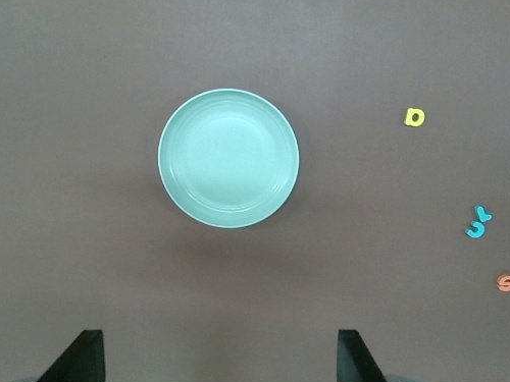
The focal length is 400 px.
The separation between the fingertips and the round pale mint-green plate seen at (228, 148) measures 42.1 centimeters.
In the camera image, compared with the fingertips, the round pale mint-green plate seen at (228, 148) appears higher.
